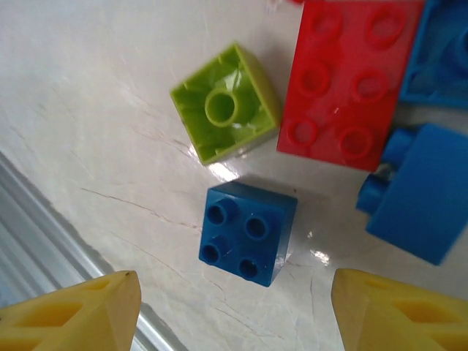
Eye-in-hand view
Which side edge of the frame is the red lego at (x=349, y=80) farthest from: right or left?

Left

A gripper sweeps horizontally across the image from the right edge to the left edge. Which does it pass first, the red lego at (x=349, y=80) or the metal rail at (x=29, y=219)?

The red lego

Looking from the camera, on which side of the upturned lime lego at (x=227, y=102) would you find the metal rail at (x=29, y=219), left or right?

Left

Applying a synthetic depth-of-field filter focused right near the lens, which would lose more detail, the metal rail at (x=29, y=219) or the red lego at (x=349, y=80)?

The metal rail

